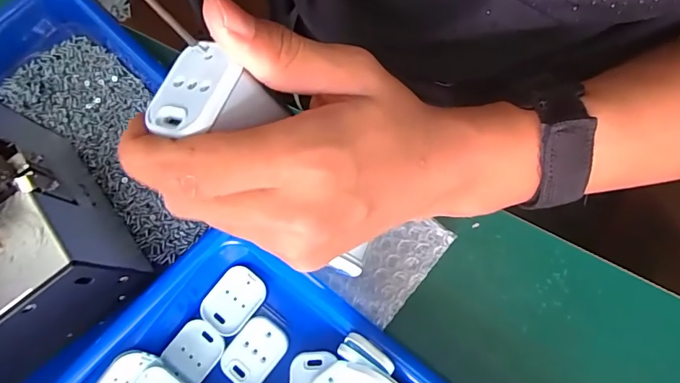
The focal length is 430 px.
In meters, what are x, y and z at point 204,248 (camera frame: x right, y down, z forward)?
(-0.080, 0.033, 0.255)

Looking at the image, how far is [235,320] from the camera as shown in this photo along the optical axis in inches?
10.50

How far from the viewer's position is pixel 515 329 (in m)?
0.26

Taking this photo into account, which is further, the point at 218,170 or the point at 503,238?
the point at 503,238

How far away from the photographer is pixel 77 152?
306mm

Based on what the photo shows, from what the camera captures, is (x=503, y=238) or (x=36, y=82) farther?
(x=36, y=82)

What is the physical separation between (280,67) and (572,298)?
22.5cm

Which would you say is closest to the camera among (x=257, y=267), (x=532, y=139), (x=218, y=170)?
(x=218, y=170)

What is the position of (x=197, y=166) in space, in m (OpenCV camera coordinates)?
(-0.046, -0.008, 0.139)

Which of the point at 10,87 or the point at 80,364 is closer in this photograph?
the point at 80,364

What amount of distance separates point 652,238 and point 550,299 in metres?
0.17

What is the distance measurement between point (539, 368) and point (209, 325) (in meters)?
0.20

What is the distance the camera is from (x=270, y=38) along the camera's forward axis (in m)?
0.15

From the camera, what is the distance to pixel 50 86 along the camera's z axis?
325 mm

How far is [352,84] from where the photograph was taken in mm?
163

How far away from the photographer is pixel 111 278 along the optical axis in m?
0.23

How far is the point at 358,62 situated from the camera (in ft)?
0.54

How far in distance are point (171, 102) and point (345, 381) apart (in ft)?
0.58

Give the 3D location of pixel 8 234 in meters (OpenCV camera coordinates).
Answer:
(-0.157, 0.020, 0.207)

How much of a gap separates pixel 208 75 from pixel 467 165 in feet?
0.38

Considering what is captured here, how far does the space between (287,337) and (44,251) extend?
135mm

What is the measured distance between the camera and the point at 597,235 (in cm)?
40.1

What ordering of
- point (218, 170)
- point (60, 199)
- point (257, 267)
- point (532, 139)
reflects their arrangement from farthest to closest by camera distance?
point (257, 267) → point (60, 199) → point (532, 139) → point (218, 170)
